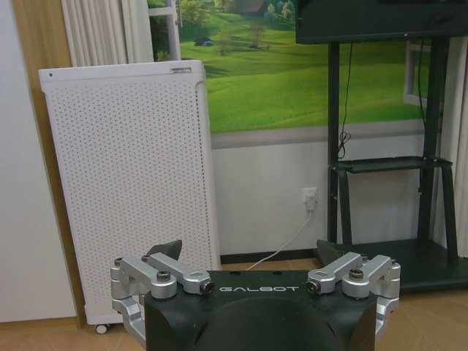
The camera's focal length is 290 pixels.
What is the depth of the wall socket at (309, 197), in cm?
160.8
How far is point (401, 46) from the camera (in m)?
1.453
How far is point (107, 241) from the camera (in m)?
1.097
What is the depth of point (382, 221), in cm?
166.8
